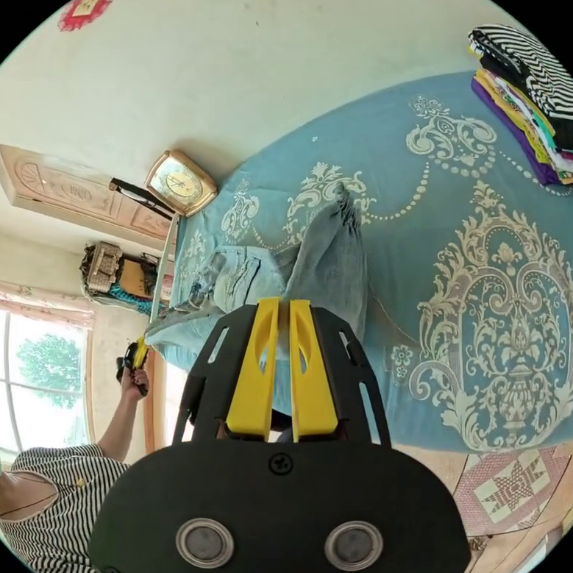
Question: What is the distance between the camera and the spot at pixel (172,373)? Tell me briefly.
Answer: From where the picture was taken, the spot at pixel (172,373) is about 194 centimeters away.

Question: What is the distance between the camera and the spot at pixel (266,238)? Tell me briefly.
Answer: From where the picture was taken, the spot at pixel (266,238) is about 56 centimeters away.

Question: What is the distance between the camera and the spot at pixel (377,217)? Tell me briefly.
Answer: From where the picture was taken, the spot at pixel (377,217) is about 36 centimeters away.

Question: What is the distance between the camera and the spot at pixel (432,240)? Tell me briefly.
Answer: From where the picture was taken, the spot at pixel (432,240) is about 28 centimeters away.

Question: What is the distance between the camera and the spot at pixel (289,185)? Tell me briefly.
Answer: From where the picture was taken, the spot at pixel (289,185) is about 55 centimeters away.

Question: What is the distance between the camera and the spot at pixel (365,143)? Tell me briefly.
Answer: From where the picture was taken, the spot at pixel (365,143) is about 41 centimeters away.

